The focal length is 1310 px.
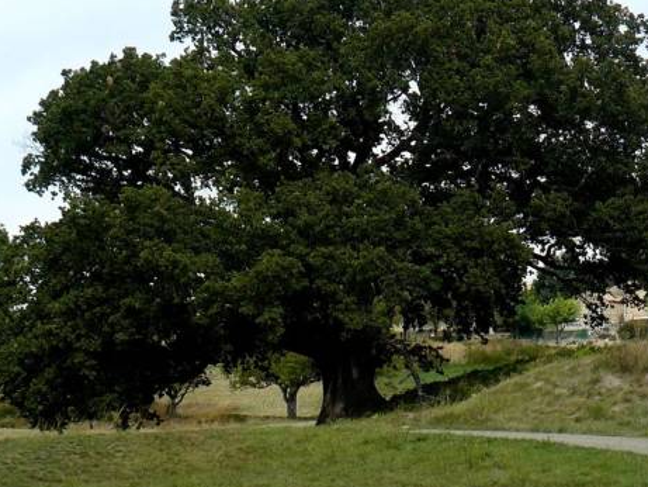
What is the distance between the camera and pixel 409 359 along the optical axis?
127 feet

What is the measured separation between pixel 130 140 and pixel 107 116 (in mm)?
1127

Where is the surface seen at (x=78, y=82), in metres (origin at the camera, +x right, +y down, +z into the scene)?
(-7.29, -4.80, 39.49)

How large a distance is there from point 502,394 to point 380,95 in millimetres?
9462

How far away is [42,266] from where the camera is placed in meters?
37.8

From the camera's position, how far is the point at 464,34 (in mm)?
37078

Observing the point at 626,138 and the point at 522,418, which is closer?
the point at 522,418

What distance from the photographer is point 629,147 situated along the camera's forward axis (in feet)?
126

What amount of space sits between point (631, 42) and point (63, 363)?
19704mm

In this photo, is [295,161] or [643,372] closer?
[643,372]

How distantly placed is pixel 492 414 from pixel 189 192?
38.0 ft

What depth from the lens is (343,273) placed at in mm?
33928

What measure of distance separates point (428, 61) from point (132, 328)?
433 inches

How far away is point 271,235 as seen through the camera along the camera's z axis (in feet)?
113

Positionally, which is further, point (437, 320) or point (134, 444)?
point (437, 320)

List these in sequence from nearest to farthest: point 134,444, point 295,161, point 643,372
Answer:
point 134,444 → point 643,372 → point 295,161

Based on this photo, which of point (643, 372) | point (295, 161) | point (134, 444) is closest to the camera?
point (134, 444)

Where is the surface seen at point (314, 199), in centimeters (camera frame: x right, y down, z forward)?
(-26, -117, 3469)

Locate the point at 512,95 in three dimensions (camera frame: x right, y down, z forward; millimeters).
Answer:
(5192, -4096, 35712)

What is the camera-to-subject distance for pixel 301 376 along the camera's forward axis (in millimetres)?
71845

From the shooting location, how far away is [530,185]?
1545 inches

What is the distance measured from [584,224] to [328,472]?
58.2ft

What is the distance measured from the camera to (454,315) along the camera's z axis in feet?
129
